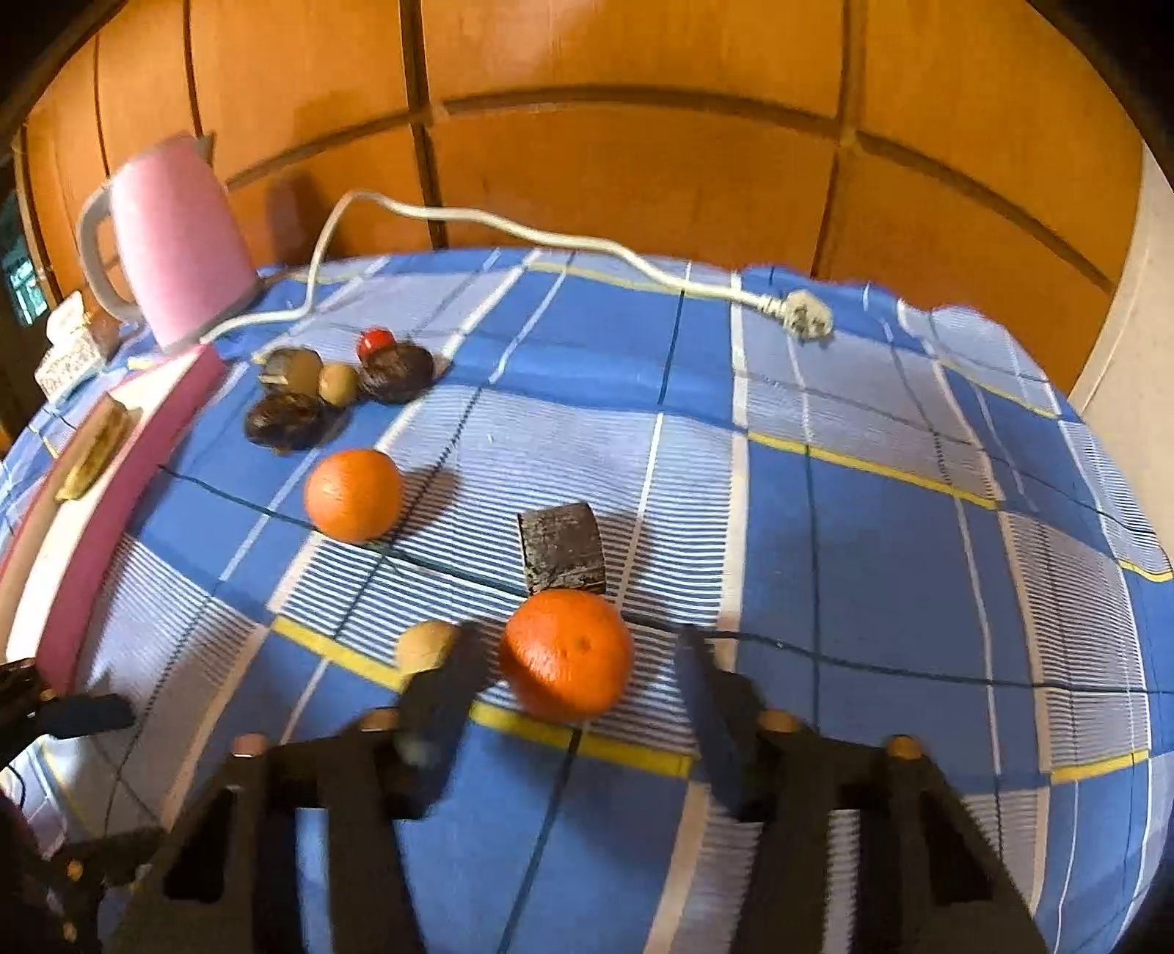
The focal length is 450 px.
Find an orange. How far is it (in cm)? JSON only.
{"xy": [564, 657], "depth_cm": 11.3}
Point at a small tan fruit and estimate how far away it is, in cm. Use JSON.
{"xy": [340, 379], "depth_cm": 22.2}
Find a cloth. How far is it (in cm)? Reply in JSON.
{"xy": [923, 551], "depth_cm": 16.4}
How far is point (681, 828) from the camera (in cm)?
10.7
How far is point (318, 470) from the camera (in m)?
0.156
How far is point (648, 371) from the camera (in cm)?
24.0
